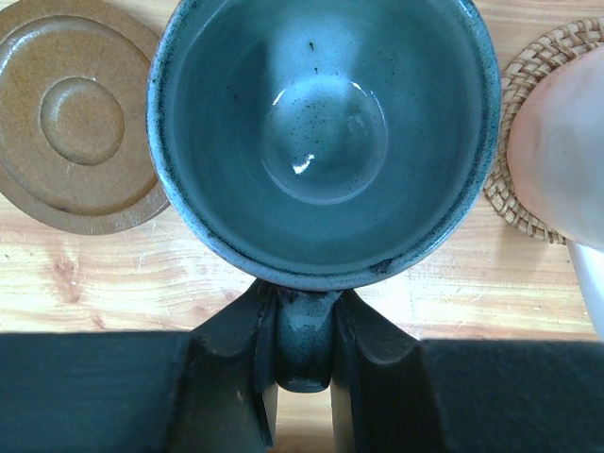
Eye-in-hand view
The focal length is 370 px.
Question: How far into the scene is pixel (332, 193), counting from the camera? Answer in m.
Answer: Close to 0.133m.

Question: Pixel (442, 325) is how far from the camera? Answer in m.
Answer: It's roughly 0.206m from the lens.

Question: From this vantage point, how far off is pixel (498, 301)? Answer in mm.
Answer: Somewhere near 202mm.

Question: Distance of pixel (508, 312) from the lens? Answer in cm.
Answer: The depth is 20.4cm.

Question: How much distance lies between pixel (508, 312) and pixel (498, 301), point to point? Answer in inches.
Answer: Estimated: 0.4in.

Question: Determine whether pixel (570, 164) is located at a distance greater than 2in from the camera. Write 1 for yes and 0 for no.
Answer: 1

